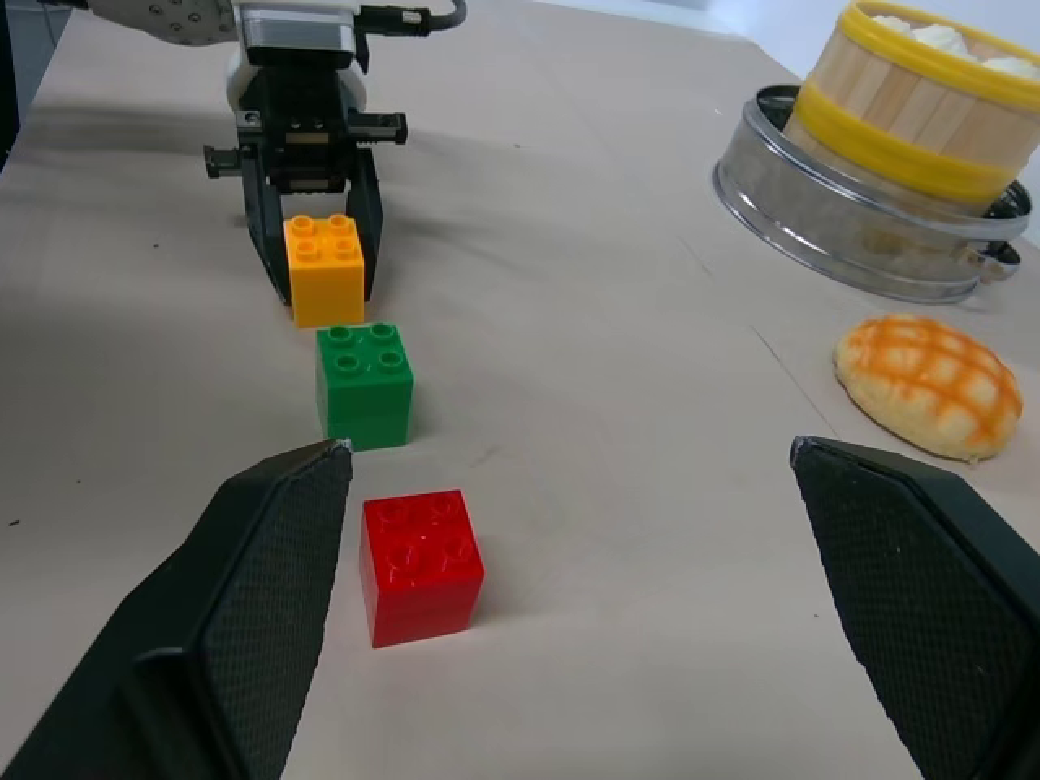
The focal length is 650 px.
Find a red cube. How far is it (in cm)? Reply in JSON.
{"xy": [420, 563], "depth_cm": 17.5}
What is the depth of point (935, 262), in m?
0.44
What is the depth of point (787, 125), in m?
0.48
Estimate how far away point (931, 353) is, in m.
0.33
